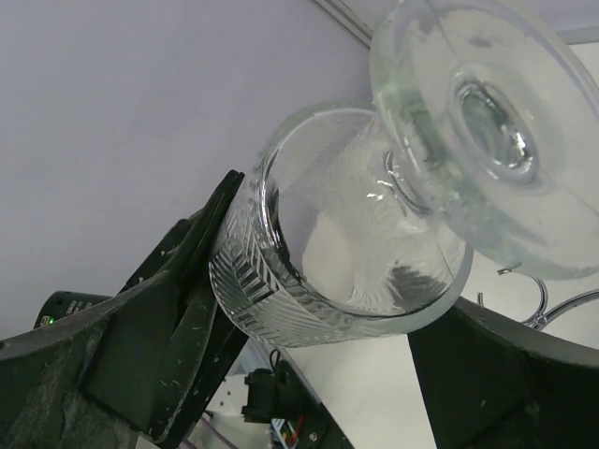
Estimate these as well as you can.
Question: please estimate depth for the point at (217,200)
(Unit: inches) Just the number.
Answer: 5.5

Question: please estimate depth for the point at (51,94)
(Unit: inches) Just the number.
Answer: 25.5

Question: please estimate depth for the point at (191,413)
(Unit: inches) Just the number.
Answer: 6.9

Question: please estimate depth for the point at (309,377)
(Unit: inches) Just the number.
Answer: 28.6

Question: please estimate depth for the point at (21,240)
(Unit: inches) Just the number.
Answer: 27.6

